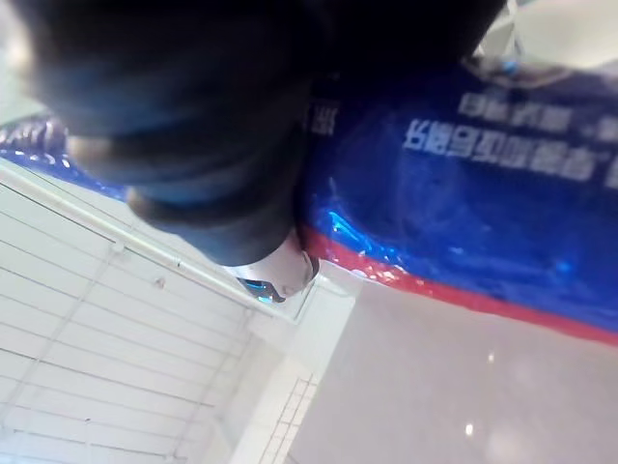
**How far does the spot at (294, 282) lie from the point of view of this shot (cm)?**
10.3 centimetres.

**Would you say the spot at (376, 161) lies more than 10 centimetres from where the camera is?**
Nope.

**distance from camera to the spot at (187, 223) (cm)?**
7.2 centimetres.

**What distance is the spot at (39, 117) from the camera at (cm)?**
13.2 centimetres.

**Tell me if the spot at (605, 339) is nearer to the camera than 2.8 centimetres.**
Nope.

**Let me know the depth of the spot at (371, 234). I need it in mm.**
83 millimetres.

